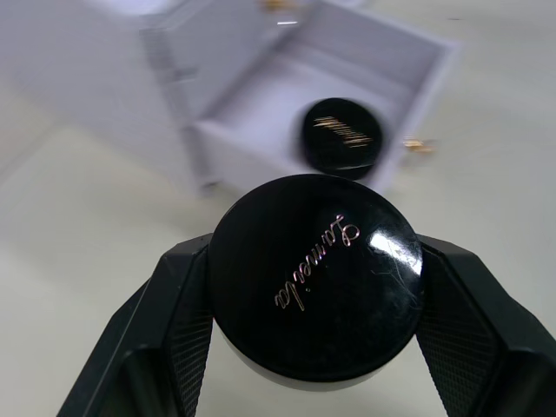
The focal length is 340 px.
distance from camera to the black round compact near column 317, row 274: 7.4cm
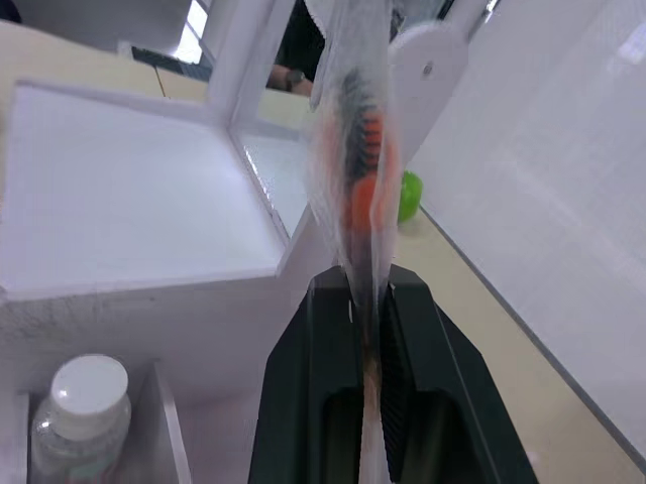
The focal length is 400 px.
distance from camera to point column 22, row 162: 19.2cm
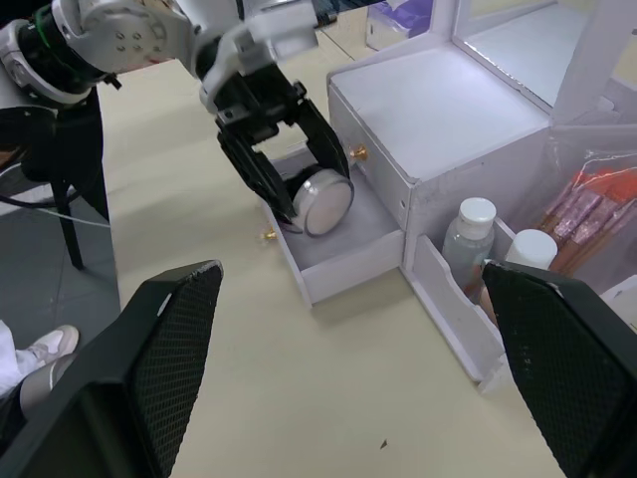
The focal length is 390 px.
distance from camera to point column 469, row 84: 32.6cm
